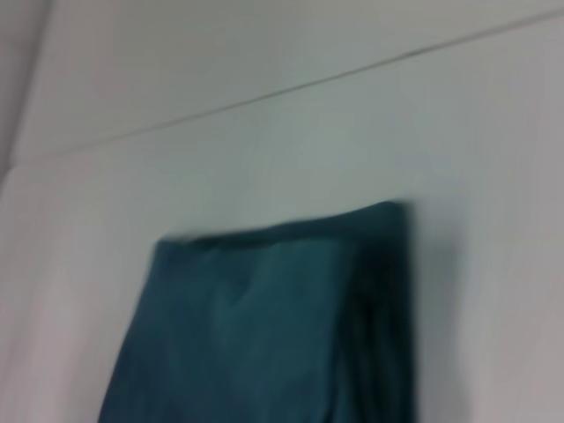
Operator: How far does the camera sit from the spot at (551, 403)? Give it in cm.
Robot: 27.7 centimetres
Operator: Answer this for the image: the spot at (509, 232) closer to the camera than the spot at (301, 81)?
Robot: Yes
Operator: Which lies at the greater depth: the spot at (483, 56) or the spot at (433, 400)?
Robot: The spot at (483, 56)
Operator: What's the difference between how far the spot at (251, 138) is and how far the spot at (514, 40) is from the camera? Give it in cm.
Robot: 14.0 centimetres
